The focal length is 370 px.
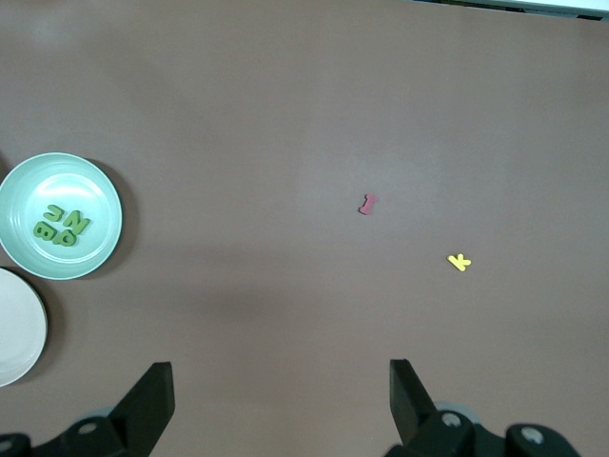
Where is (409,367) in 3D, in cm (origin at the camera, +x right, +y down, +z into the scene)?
(3.8, 5.1, 13.6)

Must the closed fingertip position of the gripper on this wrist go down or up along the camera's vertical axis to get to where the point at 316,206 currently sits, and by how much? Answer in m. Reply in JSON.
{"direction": "up", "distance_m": 0.099}

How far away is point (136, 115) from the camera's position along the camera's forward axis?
23.22 inches

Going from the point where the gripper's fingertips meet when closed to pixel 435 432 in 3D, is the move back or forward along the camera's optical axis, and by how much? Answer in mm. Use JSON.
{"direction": "back", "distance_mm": 66}

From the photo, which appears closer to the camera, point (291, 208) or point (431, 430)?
point (431, 430)

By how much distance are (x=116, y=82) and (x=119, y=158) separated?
0.399 ft

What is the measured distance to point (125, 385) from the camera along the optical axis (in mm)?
611

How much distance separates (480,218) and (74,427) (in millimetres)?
613

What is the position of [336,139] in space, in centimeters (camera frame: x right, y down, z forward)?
(4.8, -14.6, 59.4)

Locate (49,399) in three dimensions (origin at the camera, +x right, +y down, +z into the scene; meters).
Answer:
(-0.430, 0.284, 0.611)

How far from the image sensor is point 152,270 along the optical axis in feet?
1.98

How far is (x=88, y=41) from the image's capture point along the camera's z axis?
1.912ft

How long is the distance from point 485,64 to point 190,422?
2.508 feet

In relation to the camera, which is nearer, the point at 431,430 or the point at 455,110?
the point at 431,430

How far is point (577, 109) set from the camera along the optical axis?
1.945 ft

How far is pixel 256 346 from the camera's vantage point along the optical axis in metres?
0.61

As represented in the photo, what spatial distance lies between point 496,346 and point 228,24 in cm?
68.4

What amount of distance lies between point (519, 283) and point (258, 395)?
0.47 m

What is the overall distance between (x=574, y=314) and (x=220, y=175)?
0.63 meters

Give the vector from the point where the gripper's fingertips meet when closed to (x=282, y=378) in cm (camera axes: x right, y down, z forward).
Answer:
(-3.0, 18.7, 44.8)

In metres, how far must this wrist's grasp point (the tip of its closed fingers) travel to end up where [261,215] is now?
0.45

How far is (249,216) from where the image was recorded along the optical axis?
0.60 meters

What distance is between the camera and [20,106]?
58.6 centimetres

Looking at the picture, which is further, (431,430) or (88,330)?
(88,330)

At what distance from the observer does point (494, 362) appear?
24.10 inches
